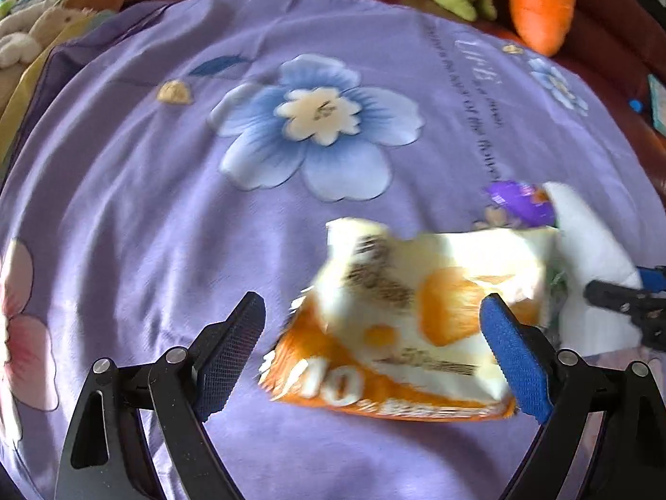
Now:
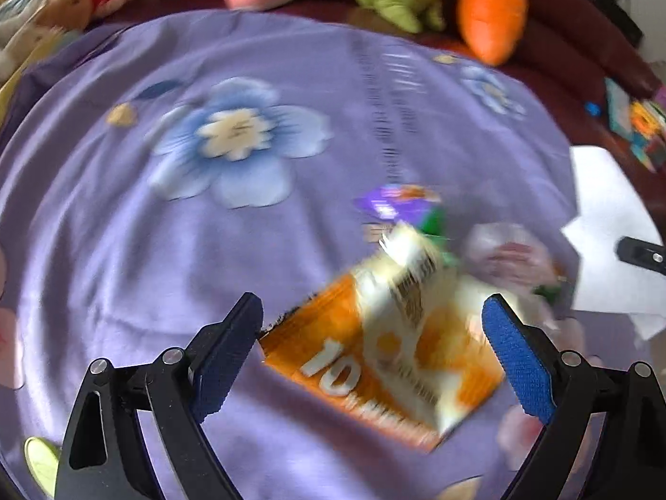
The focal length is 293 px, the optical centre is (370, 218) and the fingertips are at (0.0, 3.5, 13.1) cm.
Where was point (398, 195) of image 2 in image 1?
[531, 194]
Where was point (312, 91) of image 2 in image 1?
[393, 74]
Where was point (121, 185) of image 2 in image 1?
[179, 171]
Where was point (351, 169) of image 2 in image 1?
[450, 160]
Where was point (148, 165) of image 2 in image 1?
[214, 147]
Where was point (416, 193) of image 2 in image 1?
[543, 193]
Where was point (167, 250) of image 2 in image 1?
[247, 251]
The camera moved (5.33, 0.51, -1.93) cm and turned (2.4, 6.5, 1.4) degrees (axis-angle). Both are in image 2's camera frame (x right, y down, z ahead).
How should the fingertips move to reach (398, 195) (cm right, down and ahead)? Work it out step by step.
In image 1: (531, 194)
Lens distortion: too large to triangulate
Estimated depth ≈ 20.7 cm
Right of the camera = (x - centre x) * depth / focal length = (398 - 370) * 20.7 / 293 = 2.0 cm
Down from the camera = (y - centre y) * depth / focal length = (195 - 218) * 20.7 / 293 = -1.6 cm
From the fingertips = (right, down, depth) - fingertips = (2.0, -1.6, 20.7) - (0.0, 3.5, 13.1) = (2.0, -5.1, 7.6) cm
Would closing now pinch that exact spot? no
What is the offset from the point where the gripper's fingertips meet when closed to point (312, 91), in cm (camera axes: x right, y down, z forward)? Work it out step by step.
In image 1: (393, 74)
Lens distortion: too large to triangulate
Estimated depth ≈ 29.4 cm
Right of the camera ≈ -6.2 cm
Down from the camera ≈ -13.9 cm
From the fingertips = (right, down, depth) - fingertips = (-6.2, -13.9, 29.4) - (0.0, 3.5, 13.1) = (-6.2, -17.4, 16.3) cm
Would closing now pinch that exact spot? no
